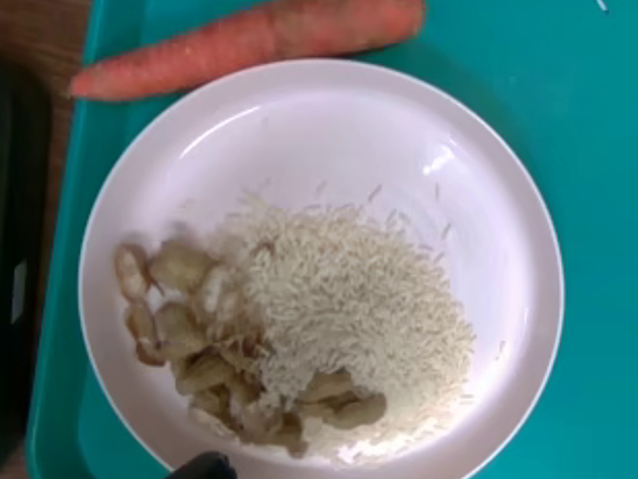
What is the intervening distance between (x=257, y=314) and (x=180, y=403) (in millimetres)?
55

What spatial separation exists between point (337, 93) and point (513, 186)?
0.075 m

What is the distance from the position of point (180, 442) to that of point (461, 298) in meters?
0.128

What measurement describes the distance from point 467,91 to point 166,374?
16.7cm

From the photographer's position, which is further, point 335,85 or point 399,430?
point 399,430

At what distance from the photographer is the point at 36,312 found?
294mm

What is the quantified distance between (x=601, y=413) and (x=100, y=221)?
22.1cm

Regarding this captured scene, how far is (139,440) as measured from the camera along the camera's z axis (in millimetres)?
277

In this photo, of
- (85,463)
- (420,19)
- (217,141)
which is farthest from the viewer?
(85,463)

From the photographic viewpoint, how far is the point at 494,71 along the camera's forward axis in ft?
0.852

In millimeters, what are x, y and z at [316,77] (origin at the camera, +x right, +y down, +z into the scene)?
(0, -59, 252)

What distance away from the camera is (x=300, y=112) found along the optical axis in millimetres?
263

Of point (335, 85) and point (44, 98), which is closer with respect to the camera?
point (335, 85)

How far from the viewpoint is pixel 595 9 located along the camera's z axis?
251 mm

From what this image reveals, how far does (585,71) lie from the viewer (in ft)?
0.839

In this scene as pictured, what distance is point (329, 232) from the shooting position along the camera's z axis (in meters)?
0.269

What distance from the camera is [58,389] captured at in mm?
295

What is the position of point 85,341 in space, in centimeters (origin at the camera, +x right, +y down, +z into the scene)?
(-8.6, 3.9, 27.3)

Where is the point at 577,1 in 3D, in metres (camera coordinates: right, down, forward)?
(0.101, -0.094, 0.251)

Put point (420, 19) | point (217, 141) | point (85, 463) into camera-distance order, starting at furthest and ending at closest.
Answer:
1. point (85, 463)
2. point (217, 141)
3. point (420, 19)

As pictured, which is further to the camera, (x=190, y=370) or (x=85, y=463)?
(x=85, y=463)

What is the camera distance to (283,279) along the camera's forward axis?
26.8 cm

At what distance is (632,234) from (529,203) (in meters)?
0.055
